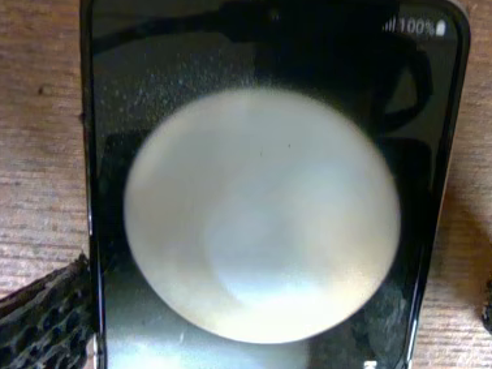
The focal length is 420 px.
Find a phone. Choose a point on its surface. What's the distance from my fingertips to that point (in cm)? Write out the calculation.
Where the fingertips would meet: pixel (298, 292), depth ≈ 9.5 cm
Phone: pixel (195, 31), depth ≈ 7.9 cm
Ahead = object depth - fingertip depth = 7.9 - 9.5 = -1.6 cm
Right of the fingertips ≈ -1.9 cm
Down from the fingertips ≈ -5.4 cm
Total distance = √(ahead² + right² + down²) = √((-1.6)² + (-1.9)² + (-5.4)²) = 5.9 cm
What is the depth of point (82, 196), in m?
0.094
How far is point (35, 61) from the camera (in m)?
0.087
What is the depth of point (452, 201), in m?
0.093
